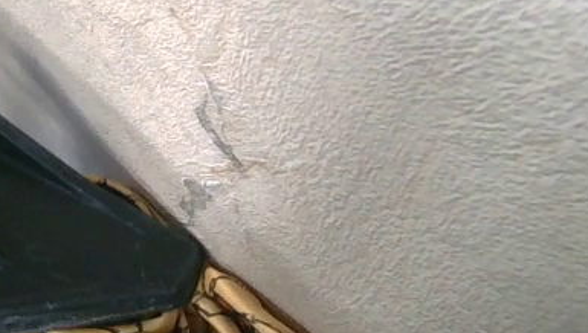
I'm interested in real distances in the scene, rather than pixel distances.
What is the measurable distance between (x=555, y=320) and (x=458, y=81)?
28mm

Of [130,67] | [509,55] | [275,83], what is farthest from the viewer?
[130,67]

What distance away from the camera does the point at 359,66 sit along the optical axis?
73 mm

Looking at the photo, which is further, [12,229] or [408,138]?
[12,229]

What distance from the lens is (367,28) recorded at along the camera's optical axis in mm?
69

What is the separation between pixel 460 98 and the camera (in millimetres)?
66

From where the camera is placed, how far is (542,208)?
0.219ft

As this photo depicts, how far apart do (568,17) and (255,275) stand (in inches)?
3.07

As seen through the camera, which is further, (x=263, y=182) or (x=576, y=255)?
(x=263, y=182)

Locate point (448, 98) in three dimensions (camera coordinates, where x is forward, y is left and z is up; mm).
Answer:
(67, -14, 6)

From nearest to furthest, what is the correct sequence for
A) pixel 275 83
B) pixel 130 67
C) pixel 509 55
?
pixel 509 55, pixel 275 83, pixel 130 67

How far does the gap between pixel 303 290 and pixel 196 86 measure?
0.126 ft

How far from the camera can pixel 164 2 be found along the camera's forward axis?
0.092 meters

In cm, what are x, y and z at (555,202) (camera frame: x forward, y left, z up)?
(6.5, -2.3, -0.3)

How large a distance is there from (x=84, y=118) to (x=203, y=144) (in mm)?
45

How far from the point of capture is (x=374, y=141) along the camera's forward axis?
0.255 ft

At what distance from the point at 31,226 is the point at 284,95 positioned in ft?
0.212

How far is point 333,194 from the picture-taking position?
3.52 inches

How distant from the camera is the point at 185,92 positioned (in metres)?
0.102

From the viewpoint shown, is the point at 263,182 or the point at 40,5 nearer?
the point at 263,182

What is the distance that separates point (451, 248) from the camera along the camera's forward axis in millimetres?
79

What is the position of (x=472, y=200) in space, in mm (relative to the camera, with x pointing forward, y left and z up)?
(73, -18, -4)

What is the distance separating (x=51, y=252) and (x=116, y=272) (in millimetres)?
13
